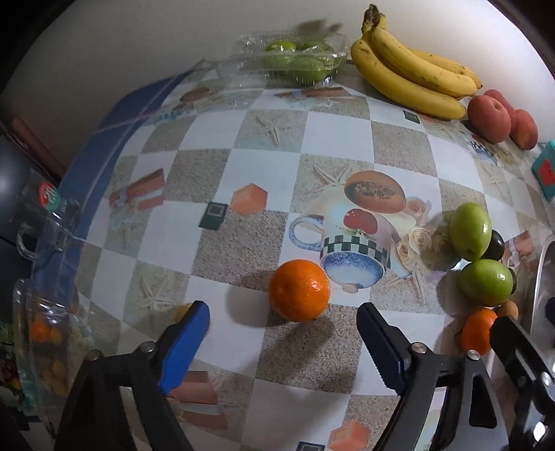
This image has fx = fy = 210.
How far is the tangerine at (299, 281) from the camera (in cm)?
11.9
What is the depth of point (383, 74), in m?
0.173
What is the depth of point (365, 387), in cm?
11.4
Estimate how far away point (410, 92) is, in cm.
17.1
